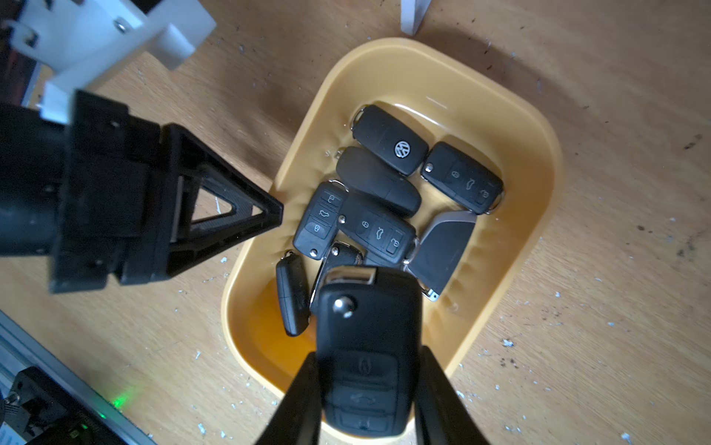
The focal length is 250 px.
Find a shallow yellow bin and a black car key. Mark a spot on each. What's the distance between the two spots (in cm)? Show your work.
Shallow yellow bin: at (457, 108), depth ≈ 19.3 cm
Black car key: at (383, 135), depth ≈ 20.7 cm
Gap in the image plane ≈ 5.8 cm
Depth gap = 20.7 − 19.3 = 1.4 cm
Distance = √(gap in the image plane² + depth gap²) = √(5.8² + 1.4²) = 6.0 cm
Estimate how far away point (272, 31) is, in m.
0.235
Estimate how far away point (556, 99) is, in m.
0.205
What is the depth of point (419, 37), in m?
0.217
